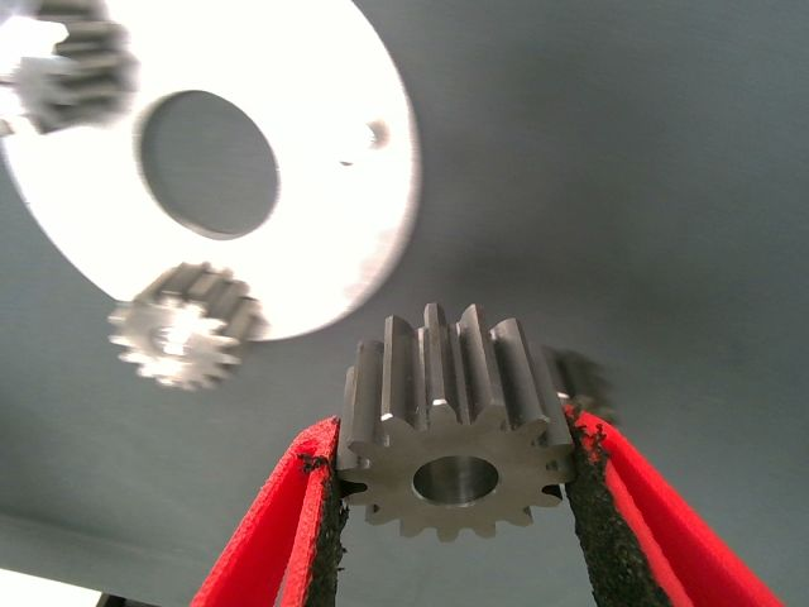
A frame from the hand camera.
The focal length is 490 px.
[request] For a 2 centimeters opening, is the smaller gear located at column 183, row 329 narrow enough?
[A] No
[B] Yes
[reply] [A] No
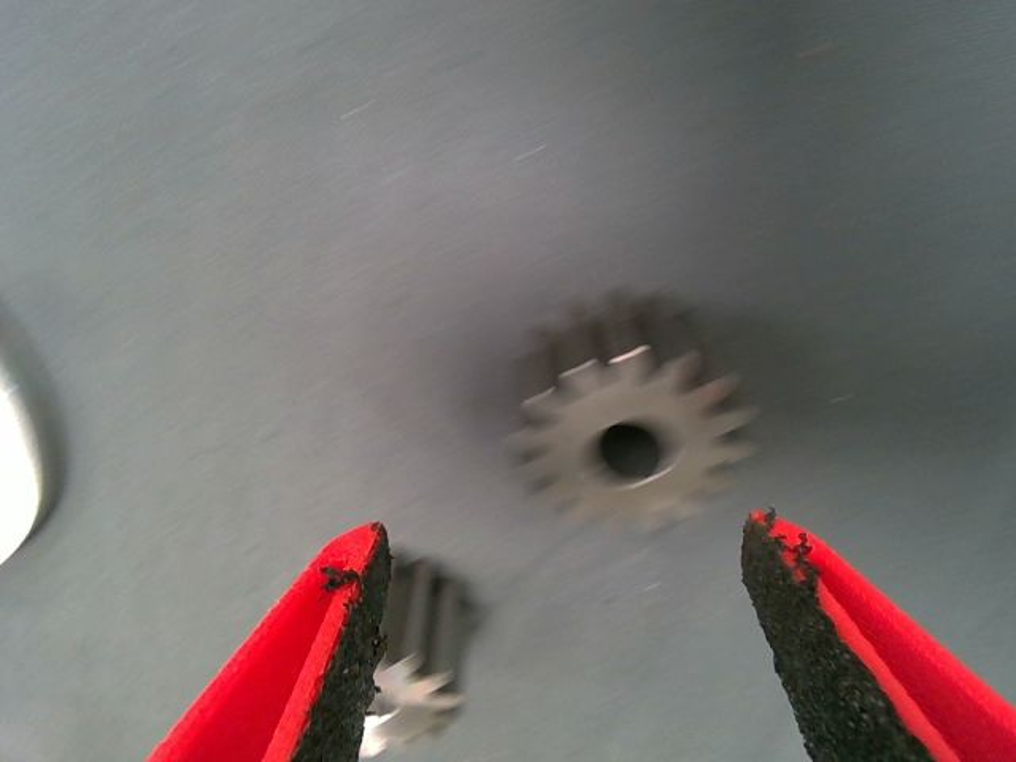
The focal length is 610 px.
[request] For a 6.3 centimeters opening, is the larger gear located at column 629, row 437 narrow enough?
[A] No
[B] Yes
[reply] [B] Yes
